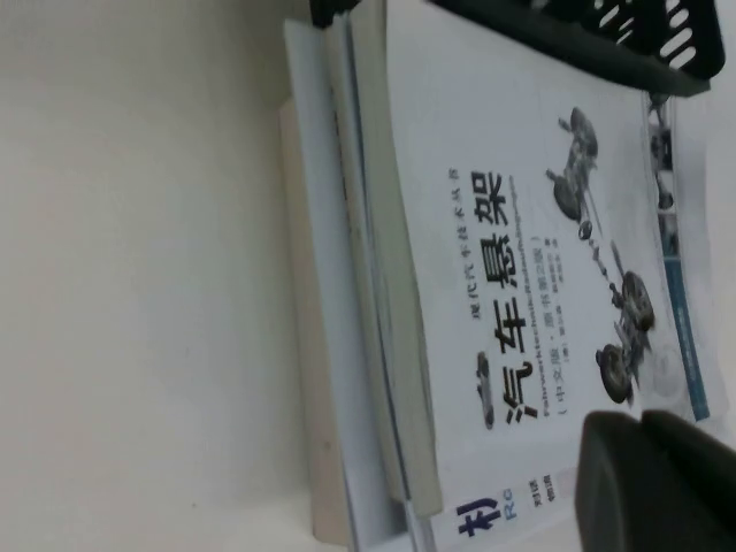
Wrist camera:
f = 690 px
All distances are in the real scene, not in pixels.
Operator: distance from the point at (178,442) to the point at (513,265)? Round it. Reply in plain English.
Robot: About 6 inches, straight-line.
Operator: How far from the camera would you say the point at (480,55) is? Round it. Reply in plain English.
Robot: Estimated at 13 inches.
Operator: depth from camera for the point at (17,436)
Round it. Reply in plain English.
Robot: That's 9 inches.
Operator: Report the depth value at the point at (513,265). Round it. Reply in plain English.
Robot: It's about 12 inches away.
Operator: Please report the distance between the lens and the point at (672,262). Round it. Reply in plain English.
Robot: It's about 17 inches away.
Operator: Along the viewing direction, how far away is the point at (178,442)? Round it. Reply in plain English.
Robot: Somewhere near 10 inches.
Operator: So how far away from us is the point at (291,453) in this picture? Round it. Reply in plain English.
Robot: I'd say 11 inches.
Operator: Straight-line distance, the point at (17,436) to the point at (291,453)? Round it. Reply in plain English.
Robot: I get 4 inches.
